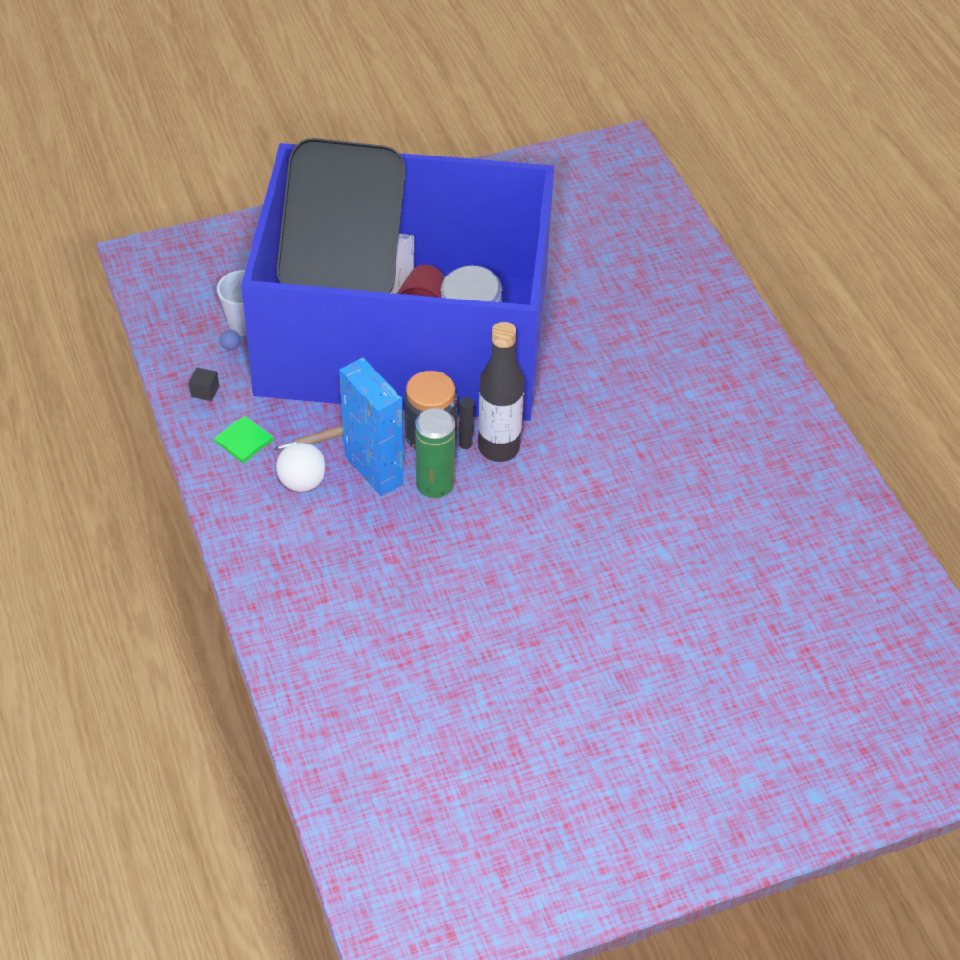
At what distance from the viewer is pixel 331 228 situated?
2472 mm

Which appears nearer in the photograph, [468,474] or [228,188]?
[468,474]

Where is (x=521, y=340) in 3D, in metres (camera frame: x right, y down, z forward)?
(0.057, -0.190, 2.413)

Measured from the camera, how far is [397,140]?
3891 millimetres

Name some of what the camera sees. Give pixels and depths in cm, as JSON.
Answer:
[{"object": "cube", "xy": [204, 384], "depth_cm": 252.8}, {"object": "tile", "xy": [243, 439], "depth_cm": 249.3}]

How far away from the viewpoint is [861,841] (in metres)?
2.116

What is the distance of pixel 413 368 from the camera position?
247.8cm

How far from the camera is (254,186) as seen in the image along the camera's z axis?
3784mm

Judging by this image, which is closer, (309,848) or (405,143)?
(309,848)

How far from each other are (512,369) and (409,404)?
163 millimetres

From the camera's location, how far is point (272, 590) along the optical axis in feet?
7.664

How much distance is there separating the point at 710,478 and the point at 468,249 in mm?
529

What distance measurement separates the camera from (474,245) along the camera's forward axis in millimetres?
2680

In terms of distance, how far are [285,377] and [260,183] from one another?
1.374 meters

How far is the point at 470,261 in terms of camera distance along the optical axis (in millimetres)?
2707

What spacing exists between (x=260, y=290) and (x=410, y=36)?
191.3cm

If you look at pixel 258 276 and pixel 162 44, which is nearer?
pixel 258 276

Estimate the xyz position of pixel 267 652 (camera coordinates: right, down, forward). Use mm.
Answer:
(-272, 221, 2274)
